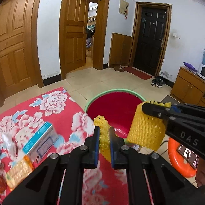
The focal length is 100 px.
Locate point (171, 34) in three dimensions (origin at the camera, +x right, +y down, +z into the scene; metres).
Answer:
(1.452, -1.469, 1.273)

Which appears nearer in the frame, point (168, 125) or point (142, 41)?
point (168, 125)

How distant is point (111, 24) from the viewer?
5.056 ft

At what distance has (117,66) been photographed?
2.271 m

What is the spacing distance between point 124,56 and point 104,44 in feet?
2.353

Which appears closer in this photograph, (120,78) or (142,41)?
(120,78)

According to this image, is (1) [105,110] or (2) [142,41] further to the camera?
(2) [142,41]

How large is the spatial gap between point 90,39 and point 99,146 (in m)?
3.568

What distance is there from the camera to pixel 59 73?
1.532 meters

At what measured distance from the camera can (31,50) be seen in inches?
39.42

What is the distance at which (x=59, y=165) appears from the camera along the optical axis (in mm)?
58

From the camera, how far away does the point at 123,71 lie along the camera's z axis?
7.046 ft

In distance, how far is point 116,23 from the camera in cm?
158.4

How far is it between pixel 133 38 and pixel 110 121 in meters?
2.471

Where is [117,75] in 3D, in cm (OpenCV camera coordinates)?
(30.9, -57.7, 195.8)

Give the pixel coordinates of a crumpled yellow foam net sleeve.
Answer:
(102, 125)

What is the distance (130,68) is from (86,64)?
115.4cm

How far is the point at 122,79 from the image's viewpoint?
1792 mm
